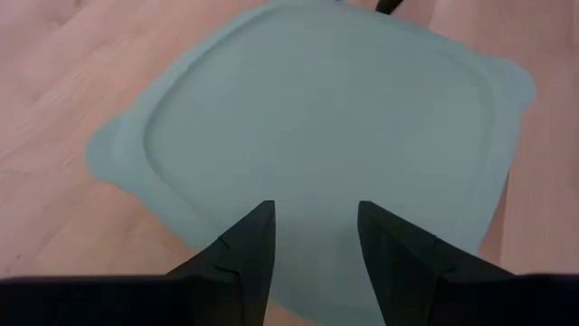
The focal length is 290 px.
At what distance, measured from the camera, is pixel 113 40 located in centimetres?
26.2

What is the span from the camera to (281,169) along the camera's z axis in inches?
7.91

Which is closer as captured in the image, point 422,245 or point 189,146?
point 422,245

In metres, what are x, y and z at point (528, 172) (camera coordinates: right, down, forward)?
(0.177, 0.005, 0.217)

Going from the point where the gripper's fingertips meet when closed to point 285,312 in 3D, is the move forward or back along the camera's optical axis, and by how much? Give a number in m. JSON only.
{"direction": "forward", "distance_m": 0.057}

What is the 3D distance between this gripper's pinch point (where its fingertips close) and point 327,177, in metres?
0.091

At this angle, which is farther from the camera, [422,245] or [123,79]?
[123,79]

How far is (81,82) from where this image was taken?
0.238 meters

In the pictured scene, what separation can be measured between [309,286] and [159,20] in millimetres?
271

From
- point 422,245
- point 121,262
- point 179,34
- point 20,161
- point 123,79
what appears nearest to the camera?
point 422,245

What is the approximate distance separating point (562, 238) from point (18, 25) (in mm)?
470

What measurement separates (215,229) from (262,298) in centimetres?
9.9

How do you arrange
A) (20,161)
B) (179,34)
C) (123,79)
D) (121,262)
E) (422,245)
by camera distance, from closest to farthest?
(422,245), (121,262), (20,161), (123,79), (179,34)

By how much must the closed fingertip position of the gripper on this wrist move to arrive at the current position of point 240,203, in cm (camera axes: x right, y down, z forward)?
(-4.3, 0.5, 7.8)

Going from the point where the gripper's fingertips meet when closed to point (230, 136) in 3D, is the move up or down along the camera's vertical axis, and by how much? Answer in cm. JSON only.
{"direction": "up", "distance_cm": 4.0}

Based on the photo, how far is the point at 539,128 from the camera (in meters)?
0.236

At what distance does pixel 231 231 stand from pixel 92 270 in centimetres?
14.6

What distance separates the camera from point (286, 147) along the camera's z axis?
20.9 centimetres

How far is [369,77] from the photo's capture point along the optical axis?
0.245m

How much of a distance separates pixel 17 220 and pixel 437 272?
240 millimetres

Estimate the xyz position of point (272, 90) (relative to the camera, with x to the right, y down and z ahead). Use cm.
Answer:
(-1.5, -6.0, 23.4)

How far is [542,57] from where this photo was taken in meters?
0.274

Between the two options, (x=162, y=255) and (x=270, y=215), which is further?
(x=162, y=255)

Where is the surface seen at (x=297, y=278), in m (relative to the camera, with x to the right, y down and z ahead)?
(0.003, 0.066, 0.171)

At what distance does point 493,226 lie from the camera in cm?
19.6

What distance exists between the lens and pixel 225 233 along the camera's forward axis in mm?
78

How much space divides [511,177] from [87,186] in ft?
0.991
